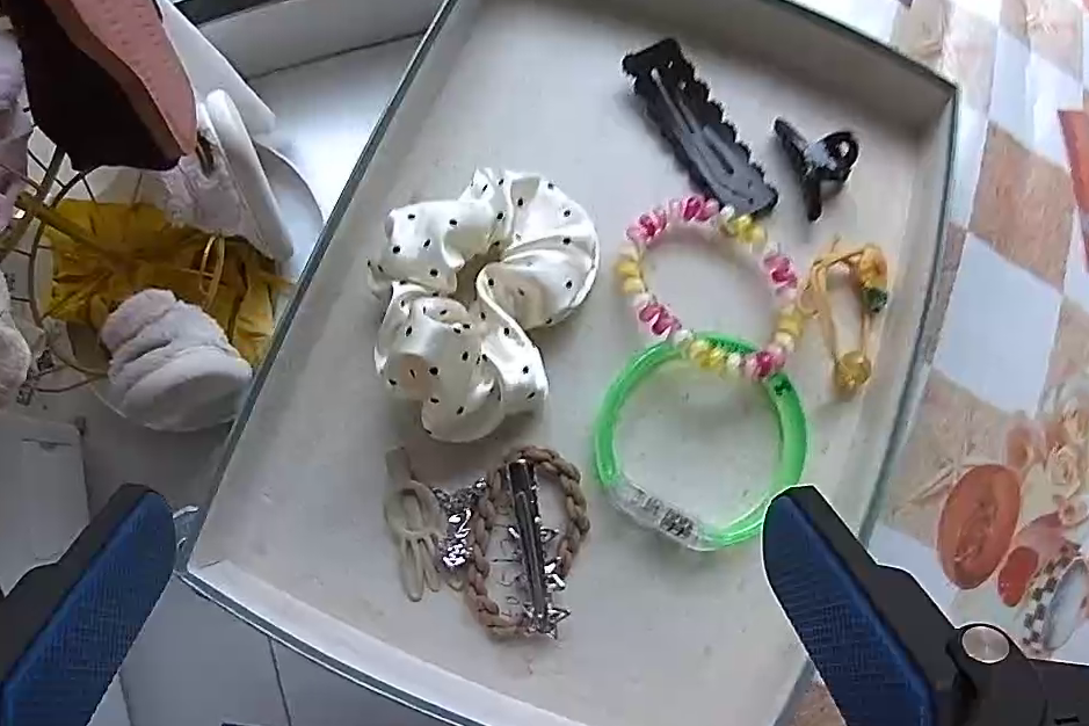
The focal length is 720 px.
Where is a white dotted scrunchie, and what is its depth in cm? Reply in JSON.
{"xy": [457, 349], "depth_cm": 20.7}
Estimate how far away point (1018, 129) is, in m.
0.273
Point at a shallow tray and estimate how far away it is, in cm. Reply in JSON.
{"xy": [669, 679], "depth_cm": 22.4}
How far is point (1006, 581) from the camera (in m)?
0.220
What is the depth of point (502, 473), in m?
0.245
